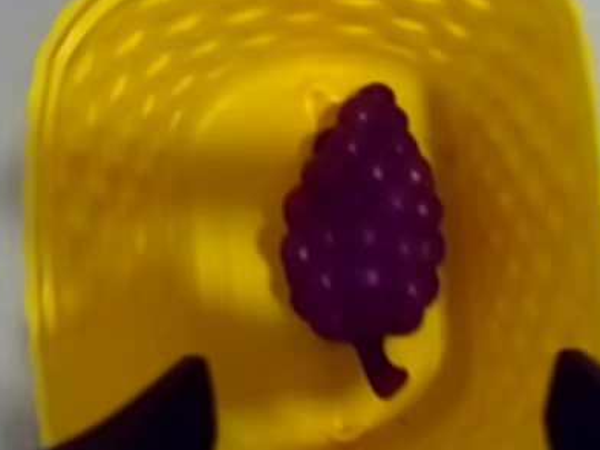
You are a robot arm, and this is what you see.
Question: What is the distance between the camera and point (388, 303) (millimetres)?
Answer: 239 mm

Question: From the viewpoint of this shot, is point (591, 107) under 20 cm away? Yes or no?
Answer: yes

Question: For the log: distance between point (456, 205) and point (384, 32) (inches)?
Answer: 3.5 in

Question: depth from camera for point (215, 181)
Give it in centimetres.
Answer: 29.6 cm

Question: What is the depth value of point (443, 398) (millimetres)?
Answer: 269 mm

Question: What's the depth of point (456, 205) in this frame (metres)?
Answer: 0.275 m

